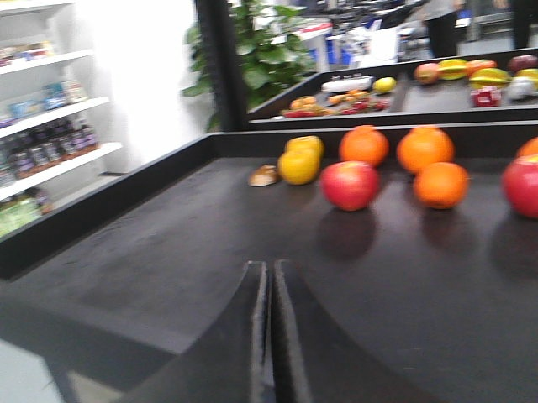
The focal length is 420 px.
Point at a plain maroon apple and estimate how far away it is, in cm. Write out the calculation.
Position in the image: (350, 182)
Edges: (321, 186), (378, 186)
Apparent span = 378 - 321 = 57 px
Real span: about 10.0 cm
Distance = focal length * real span / apparent span = 420 * 10.0 / 57 = 73.7 cm
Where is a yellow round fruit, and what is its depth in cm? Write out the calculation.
Position in the image: (298, 164)
Edges: (277, 166), (319, 166)
Apparent span = 319 - 277 = 42 px
Real span: about 9.0 cm
Distance = focal length * real span / apparent span = 420 * 9.0 / 42 = 90.0 cm
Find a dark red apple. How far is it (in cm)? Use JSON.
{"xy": [426, 73], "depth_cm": 149.2}
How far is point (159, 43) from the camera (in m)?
2.63
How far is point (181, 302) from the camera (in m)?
0.59
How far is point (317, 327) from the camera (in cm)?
8.3
